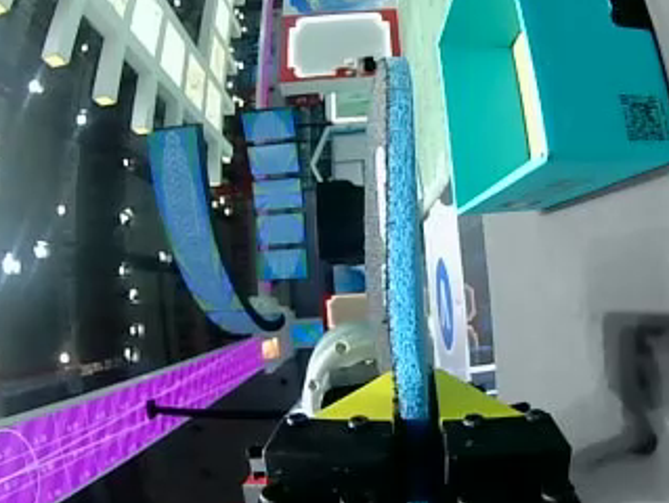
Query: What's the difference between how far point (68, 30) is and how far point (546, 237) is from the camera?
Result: 472 cm
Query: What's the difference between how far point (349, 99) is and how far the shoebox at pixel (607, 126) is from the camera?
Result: 774 cm
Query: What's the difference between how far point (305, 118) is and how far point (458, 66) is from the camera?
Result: 757 cm
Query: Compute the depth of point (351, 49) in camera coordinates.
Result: 764 cm
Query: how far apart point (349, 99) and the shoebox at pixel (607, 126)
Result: 821 cm
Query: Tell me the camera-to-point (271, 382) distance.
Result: 851 cm
